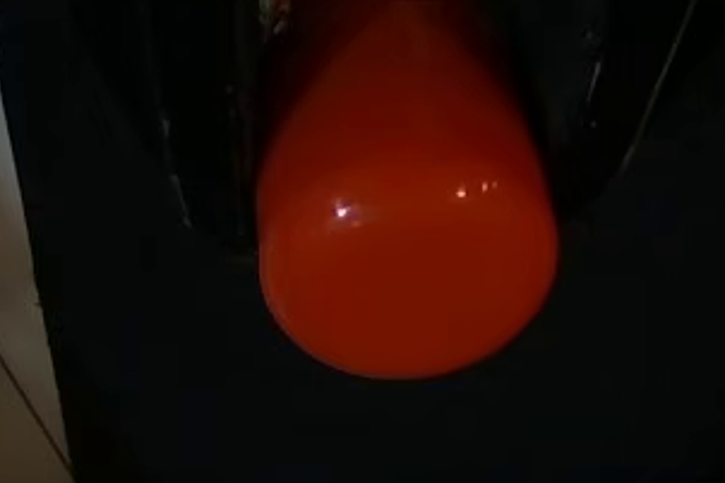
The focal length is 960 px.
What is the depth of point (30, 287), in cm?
74.4
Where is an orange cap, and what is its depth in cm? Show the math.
Pixel: (402, 195)
Edges: (258, 203), (528, 135)
Span in the image = √((528 - 258)² + (203 - 135)²) = 278 px
True span ≈ 2.2 cm
Depth = focal length · true span / span in the image = 960 · 2.2 / 278 = 7.6 cm
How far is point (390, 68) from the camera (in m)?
0.077
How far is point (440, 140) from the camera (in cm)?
7.0
